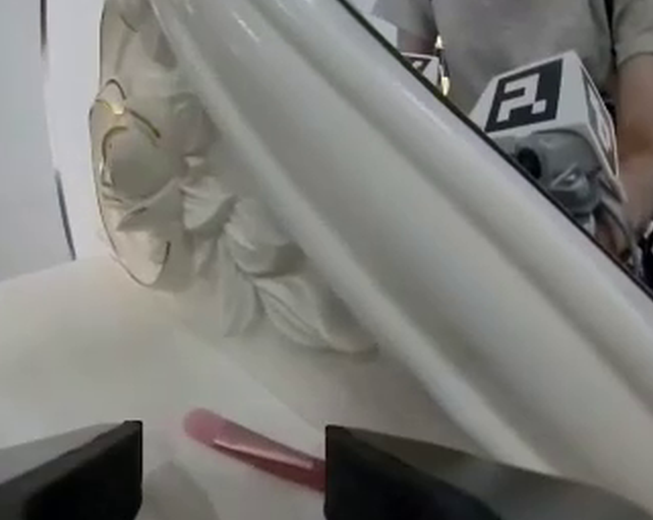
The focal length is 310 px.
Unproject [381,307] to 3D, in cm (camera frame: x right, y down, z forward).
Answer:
(1.4, 1.2, 7.7)

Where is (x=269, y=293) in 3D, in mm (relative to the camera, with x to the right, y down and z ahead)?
(-22, 13, 119)

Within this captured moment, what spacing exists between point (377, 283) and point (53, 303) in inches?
8.66

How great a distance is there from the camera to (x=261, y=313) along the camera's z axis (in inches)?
4.94

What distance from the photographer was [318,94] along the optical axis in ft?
0.23

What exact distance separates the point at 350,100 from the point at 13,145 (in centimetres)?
109.5

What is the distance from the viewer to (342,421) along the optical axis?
0.11 metres

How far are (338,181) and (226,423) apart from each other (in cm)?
11.1

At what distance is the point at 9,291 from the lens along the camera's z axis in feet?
0.51

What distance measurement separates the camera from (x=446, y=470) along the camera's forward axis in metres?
0.06

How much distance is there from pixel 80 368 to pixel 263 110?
15.5cm

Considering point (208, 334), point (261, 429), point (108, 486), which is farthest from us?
point (208, 334)

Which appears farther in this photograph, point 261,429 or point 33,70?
point 33,70

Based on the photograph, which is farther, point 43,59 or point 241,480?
point 43,59

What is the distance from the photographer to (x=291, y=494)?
0.329 feet

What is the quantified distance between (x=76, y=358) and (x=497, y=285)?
0.612 feet

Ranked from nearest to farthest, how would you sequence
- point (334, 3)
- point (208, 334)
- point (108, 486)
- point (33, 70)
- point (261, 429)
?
point (108, 486), point (334, 3), point (261, 429), point (208, 334), point (33, 70)

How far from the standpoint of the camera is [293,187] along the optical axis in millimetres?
83

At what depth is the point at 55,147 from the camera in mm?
689

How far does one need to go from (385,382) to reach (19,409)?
0.16 metres

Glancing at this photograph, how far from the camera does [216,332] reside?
0.15 meters

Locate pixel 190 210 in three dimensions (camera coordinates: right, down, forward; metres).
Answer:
(-0.062, -0.024, 0.131)

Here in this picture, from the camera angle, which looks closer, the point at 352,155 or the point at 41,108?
the point at 352,155
